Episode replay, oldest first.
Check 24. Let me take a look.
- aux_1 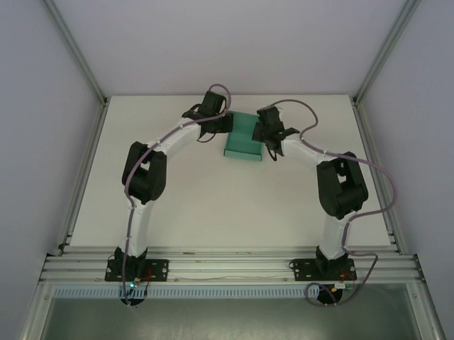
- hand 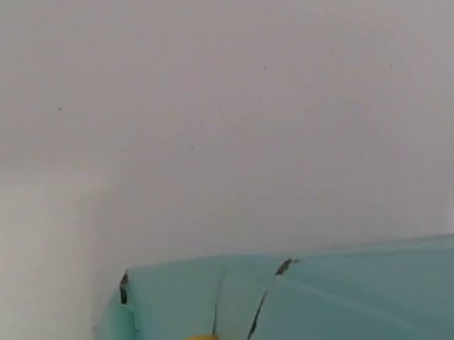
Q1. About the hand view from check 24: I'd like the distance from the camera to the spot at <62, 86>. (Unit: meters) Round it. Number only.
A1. 0.20

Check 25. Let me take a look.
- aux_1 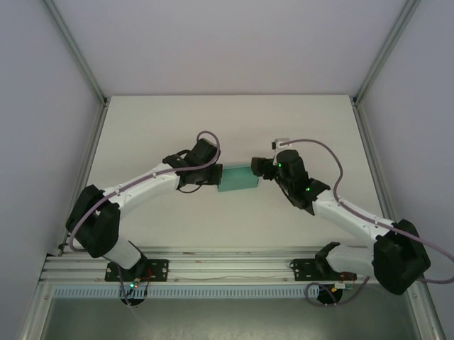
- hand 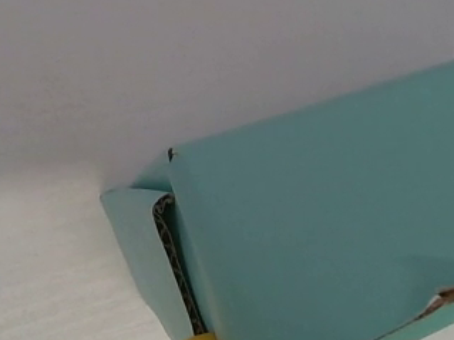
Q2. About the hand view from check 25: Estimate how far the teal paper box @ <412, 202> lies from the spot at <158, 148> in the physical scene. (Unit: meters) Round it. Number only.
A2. 0.11

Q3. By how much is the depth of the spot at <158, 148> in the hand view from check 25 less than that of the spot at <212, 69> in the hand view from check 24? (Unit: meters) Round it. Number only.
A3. 0.03

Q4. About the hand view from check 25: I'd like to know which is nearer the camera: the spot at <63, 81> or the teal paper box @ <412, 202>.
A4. teal paper box @ <412, 202>

